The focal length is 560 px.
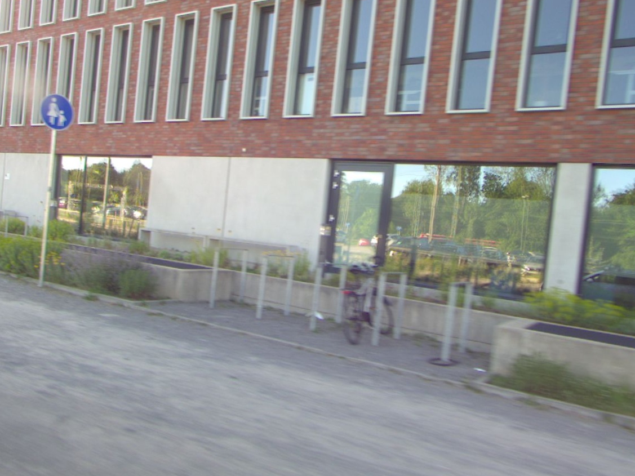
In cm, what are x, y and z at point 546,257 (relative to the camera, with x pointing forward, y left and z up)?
(1089, -431, -37)

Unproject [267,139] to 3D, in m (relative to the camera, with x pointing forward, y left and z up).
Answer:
(14.01, 1.28, 2.37)

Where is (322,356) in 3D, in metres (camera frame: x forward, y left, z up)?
(6.79, -0.04, -1.40)

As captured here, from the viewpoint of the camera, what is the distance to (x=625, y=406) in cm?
568

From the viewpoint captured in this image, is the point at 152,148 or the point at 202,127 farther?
the point at 152,148

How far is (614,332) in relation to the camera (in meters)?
7.79

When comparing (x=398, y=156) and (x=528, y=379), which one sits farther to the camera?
(x=398, y=156)

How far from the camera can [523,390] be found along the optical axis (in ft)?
19.7

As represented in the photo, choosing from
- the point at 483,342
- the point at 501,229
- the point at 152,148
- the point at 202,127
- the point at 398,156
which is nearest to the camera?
the point at 483,342

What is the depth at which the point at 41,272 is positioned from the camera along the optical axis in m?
9.54

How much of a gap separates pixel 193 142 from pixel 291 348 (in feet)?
31.7

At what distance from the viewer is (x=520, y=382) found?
6256 millimetres

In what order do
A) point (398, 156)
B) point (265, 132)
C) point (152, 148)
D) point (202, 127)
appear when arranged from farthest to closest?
point (152, 148) > point (202, 127) > point (265, 132) > point (398, 156)

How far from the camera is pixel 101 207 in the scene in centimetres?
2106

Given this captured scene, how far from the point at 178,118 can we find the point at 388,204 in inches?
277

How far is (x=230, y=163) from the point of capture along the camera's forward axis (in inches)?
576

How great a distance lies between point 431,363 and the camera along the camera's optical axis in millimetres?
7101

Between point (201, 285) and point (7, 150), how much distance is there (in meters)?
14.5

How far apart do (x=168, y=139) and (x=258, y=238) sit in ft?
13.9

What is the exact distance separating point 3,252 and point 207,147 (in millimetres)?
6205

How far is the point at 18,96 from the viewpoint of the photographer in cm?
1984

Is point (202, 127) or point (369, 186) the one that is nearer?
point (369, 186)

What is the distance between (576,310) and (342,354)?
344 cm
